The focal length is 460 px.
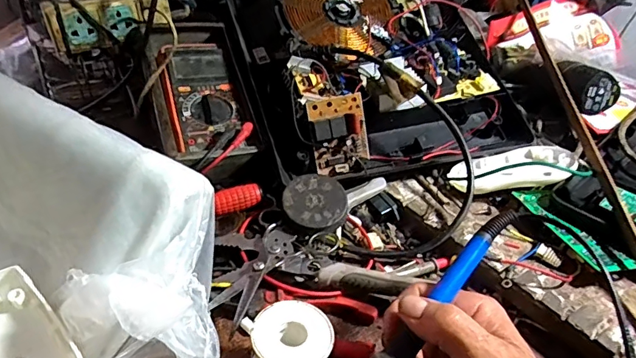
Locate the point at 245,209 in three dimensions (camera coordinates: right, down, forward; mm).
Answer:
(-68, 28, 430)

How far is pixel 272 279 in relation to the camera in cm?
36.3

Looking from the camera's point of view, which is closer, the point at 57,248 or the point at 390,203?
the point at 57,248

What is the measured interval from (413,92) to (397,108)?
30 mm

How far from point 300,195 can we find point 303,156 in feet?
0.20

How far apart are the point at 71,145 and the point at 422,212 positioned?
0.30 meters

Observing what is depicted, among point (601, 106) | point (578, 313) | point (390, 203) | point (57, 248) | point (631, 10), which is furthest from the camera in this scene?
point (631, 10)

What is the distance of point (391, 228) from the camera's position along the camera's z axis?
1.490ft

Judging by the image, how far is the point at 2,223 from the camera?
32.7cm

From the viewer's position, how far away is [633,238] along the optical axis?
0.38m

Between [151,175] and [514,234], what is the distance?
0.32 metres

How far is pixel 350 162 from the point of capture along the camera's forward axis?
47.3 centimetres

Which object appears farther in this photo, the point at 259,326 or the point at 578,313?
the point at 578,313

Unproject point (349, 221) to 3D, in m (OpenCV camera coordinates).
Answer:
(0.030, 0.041, 0.446)

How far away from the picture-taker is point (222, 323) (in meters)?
0.35

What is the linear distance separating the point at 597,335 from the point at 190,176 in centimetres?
31.4

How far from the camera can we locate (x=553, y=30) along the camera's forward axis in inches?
27.43

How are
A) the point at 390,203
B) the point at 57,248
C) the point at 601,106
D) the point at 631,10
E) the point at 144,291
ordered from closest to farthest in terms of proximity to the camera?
the point at 144,291 → the point at 57,248 → the point at 390,203 → the point at 601,106 → the point at 631,10

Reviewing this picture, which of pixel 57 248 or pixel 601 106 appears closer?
pixel 57 248

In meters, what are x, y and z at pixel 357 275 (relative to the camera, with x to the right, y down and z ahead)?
(0.031, 0.075, 0.360)

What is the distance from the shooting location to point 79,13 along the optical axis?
509mm

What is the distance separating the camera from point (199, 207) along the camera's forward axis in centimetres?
30.2

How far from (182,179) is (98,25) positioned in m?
0.32
